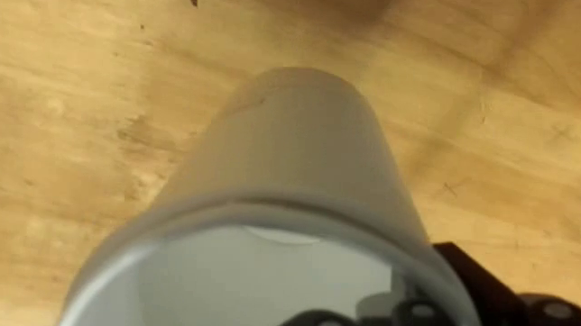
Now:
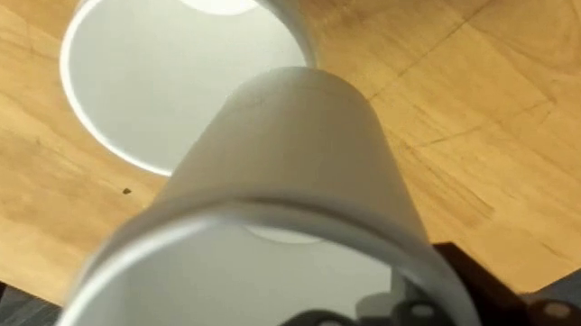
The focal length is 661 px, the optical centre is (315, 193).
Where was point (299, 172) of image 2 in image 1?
moved
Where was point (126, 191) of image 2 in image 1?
out of view
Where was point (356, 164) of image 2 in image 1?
moved
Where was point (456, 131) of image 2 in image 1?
out of view
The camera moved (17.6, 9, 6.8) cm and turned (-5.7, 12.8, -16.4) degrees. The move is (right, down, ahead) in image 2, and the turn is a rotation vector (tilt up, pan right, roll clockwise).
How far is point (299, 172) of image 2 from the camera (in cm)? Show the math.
In image 1: it moved, so can't triangulate
Depth: about 13.6 cm
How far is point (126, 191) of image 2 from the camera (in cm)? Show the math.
In image 1: out of view, so can't triangulate
Depth: about 43.4 cm
